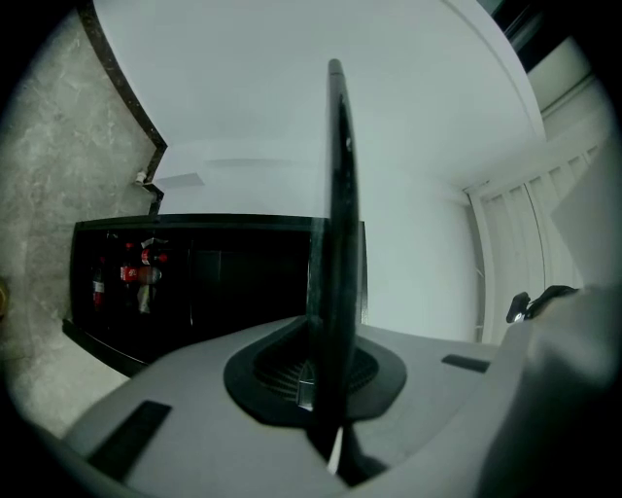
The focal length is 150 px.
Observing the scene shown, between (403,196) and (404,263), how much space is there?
0.457 metres

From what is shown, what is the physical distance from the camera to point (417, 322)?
2.547 ft

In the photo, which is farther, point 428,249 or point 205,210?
point 428,249

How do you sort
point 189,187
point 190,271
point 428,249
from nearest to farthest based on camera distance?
1. point 190,271
2. point 189,187
3. point 428,249

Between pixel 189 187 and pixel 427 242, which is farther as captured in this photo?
pixel 427 242

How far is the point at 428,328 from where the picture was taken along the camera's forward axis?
2.578 feet

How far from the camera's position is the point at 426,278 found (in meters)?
0.840

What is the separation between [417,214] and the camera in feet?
2.996

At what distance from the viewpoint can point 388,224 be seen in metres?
0.845

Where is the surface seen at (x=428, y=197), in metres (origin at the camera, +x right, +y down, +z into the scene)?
(0.943, -0.394, 0.962)

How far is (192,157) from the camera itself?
63.0 cm

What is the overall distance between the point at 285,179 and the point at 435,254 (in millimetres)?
1150

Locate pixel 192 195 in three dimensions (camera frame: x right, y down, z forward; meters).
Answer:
(-0.639, -0.284, 0.652)

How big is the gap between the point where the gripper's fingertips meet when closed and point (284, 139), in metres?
0.893

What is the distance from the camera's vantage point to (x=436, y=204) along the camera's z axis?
3.219 feet

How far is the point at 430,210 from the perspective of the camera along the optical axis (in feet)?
3.125

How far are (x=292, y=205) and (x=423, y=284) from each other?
97.3 cm

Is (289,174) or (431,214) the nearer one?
(289,174)

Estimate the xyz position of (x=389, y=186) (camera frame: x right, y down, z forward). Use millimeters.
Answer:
(521, -403, 865)

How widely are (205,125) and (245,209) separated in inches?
20.81

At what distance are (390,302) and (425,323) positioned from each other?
380mm

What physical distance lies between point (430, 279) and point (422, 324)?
31.1 centimetres

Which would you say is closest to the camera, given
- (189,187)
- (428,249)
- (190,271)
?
(190,271)

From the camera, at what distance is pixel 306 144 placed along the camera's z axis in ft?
2.406

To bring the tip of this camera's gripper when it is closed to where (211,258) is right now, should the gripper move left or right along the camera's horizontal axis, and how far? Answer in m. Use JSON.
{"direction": "left", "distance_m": 0.406}

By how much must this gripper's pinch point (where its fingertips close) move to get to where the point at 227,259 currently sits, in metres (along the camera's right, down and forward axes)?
(-0.336, -0.005, 0.430)

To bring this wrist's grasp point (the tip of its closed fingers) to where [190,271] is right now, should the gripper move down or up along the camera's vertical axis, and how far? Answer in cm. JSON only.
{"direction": "down", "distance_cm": 4.8}
